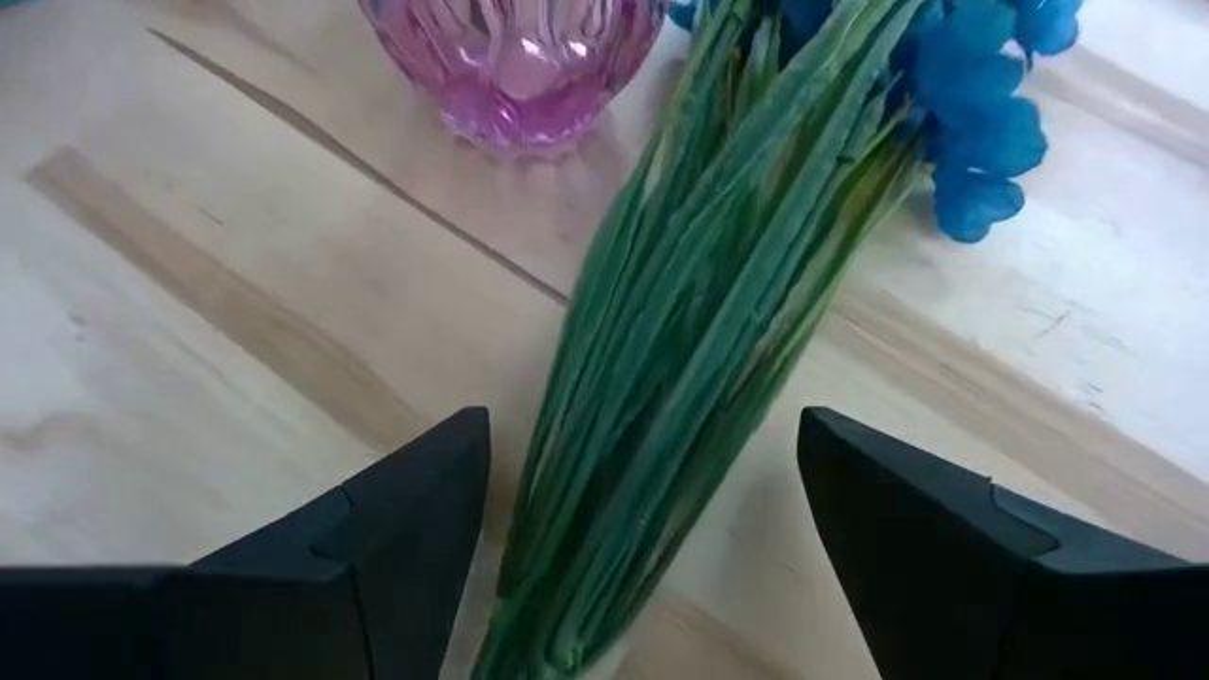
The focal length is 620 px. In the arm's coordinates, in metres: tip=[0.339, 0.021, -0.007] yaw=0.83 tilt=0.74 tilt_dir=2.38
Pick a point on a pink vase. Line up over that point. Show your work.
Pink vase: at (501, 67)
Where the gripper would land: (659, 438)
Offset right in the image ≈ -0.030 m
Offset up in the image ≈ 0.061 m
Image right, in the arm's axes = (cos(yaw), sin(yaw)) = (cos(0.83), sin(0.83)) = (0.675, 0.738)
Image up, in the arm's axes = (-sin(yaw), cos(yaw)) = (-0.738, 0.675)
Move = offset right × image right + offset up × image up = -0.030 × (0.675, 0.738) + 0.061 × (-0.738, 0.675) = (-0.065, 0.019) m
Goal = tip + move = (0.339, 0.021) + (-0.065, 0.019) = (0.274, 0.040) m
Distance to move = √((-0.065)² + 0.019²) = 0.068 m
Lined up to begin with (within 0.02 m)? 0.068 ≥ 0.02, so no
